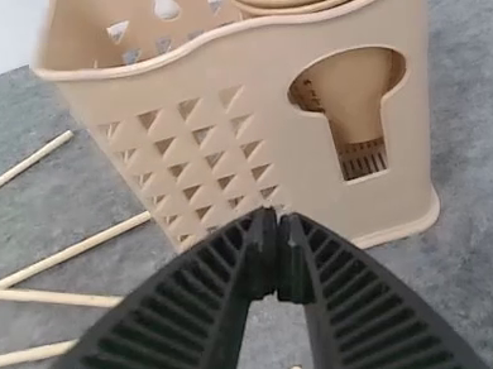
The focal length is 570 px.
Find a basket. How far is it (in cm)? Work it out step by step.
Location: (237, 143)
Edge pixels: (67, 101), (427, 89)
Apparent size = √((427 − 67)² + (101 − 89)²) = 360 px
True size ≈ 14.2 cm
Distance from the camera = focal length × true size / apparent size = 570 × 14.2 / 360 = 22.5 cm
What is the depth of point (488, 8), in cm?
42.6
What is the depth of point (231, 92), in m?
0.216
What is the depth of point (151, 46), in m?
0.275
